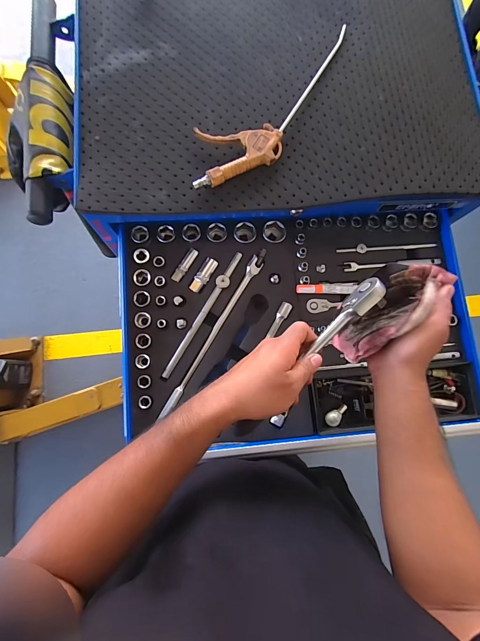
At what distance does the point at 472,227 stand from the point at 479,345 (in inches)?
26.93

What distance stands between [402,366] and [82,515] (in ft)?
1.189

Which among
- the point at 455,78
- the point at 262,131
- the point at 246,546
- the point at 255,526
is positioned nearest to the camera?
the point at 246,546

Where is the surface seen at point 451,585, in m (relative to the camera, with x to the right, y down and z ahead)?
(0.197, 0.245, 0.292)

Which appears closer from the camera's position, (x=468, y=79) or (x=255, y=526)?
(x=255, y=526)

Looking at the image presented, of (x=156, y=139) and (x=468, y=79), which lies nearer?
(x=156, y=139)

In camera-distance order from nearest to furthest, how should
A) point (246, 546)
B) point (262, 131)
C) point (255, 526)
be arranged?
point (246, 546), point (255, 526), point (262, 131)

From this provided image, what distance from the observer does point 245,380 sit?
0.319 m

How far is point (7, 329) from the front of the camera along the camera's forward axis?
55.45 inches

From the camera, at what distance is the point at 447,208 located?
0.576m

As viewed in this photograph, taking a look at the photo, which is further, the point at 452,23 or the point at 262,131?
the point at 452,23

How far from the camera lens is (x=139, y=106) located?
0.512 m

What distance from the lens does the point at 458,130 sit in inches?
20.67

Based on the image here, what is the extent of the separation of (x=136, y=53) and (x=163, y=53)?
0.146ft

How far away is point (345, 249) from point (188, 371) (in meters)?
0.358

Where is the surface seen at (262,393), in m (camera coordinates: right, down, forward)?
(0.023, 0.073, 0.315)

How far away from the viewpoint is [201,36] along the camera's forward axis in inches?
21.53

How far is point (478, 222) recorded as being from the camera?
1675 mm

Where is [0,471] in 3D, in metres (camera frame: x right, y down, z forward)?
(-0.971, 0.612, 1.271)

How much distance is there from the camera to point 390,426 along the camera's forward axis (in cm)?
36.7

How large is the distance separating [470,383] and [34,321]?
5.321 ft

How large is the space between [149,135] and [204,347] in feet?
1.154

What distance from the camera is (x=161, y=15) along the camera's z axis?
55.0cm
